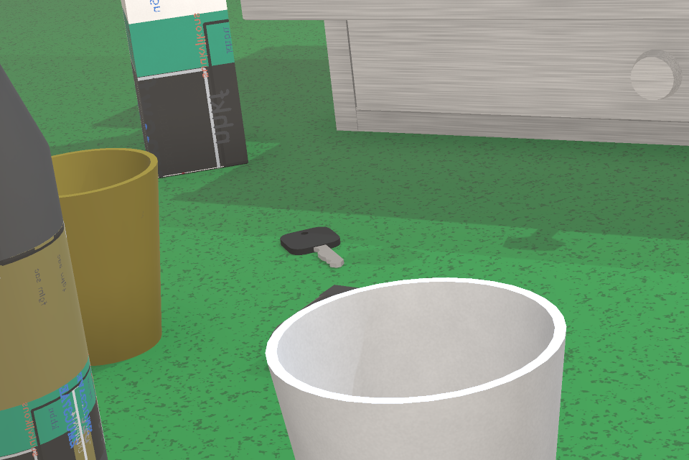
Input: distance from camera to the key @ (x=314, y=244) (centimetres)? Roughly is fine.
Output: 71 centimeters
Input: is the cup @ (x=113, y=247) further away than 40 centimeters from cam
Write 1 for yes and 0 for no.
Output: 1
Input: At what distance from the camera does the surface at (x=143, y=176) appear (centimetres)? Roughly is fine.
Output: 59 centimeters
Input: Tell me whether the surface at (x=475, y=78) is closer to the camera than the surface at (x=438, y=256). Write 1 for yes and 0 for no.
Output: 0
